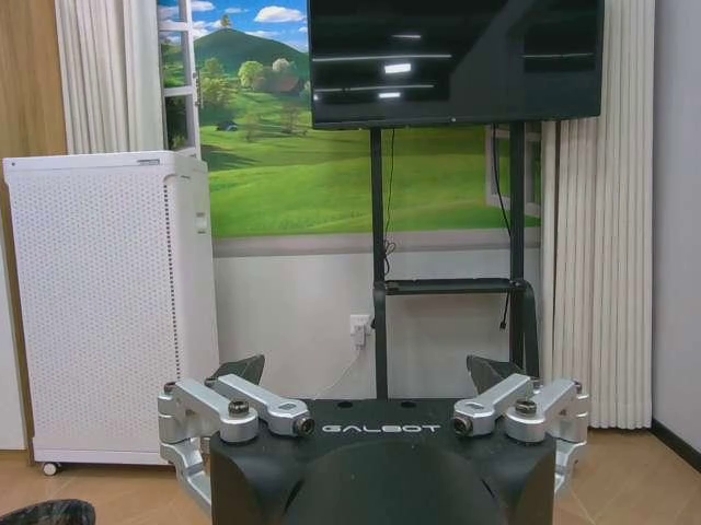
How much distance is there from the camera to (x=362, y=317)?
1801 mm

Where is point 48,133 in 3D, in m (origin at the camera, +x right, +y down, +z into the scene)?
(-1.114, -0.497, 1.597)

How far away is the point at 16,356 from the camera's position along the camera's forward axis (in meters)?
1.43

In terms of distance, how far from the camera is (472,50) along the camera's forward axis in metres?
1.41

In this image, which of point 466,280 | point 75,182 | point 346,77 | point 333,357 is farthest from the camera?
point 333,357

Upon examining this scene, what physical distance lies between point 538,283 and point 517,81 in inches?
30.25

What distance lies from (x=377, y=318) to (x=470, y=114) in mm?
769

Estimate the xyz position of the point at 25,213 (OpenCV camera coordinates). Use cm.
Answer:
(-100.7, -16.4, 134.0)

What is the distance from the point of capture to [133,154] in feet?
4.13

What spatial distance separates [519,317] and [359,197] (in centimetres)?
77.8

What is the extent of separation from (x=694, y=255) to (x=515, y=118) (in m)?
0.72

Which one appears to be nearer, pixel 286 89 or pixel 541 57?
pixel 541 57

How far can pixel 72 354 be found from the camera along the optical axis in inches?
54.30

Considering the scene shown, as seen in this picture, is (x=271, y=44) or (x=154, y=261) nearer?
(x=154, y=261)

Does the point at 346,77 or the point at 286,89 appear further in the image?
the point at 286,89

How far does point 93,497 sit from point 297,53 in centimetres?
172.5

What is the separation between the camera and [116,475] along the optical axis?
56.29 inches

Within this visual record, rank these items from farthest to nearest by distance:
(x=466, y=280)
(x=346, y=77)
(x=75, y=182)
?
(x=466, y=280) > (x=346, y=77) > (x=75, y=182)

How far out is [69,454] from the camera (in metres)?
1.42

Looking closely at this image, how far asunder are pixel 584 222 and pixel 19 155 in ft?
6.56

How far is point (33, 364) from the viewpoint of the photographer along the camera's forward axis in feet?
4.59

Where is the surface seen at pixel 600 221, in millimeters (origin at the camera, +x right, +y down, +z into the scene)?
(916, -158, 1519)

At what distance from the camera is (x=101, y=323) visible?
1356 millimetres
